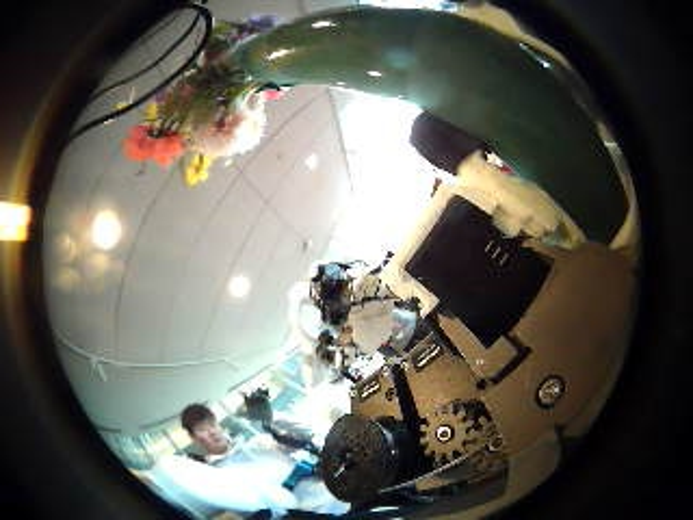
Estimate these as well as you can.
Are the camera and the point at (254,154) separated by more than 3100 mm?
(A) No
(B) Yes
(A)
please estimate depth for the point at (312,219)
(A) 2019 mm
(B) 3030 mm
(B)
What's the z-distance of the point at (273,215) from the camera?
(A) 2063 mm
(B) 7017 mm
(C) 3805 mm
(A)
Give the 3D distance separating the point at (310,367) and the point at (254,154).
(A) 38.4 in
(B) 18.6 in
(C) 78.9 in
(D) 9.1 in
(C)
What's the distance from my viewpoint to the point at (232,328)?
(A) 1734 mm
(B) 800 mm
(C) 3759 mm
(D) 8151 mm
(A)
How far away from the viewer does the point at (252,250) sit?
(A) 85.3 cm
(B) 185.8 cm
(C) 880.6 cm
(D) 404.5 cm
(B)
